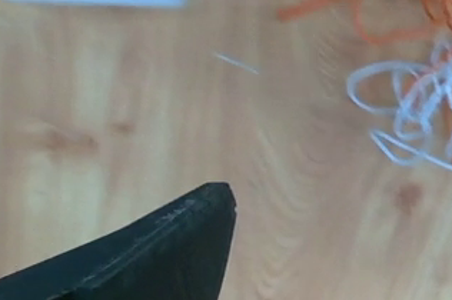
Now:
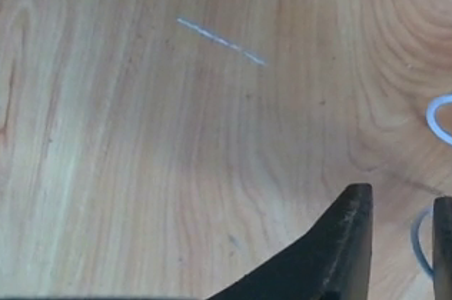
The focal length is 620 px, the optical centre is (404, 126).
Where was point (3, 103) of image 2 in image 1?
[130, 111]
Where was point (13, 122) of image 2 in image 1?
[136, 121]
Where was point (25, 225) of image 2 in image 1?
[140, 184]
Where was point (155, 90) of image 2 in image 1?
[205, 94]
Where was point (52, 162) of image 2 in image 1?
[154, 143]
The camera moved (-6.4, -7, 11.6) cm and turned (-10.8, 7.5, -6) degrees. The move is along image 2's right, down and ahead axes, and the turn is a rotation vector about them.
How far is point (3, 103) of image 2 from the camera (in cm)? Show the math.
Match in image 1: (130, 111)
Lens distortion: too large to triangulate
Depth ≈ 15.1 cm
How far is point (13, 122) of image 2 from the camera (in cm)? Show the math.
Match in image 1: (136, 121)
Lens distortion: too large to triangulate
Depth ≈ 15.4 cm
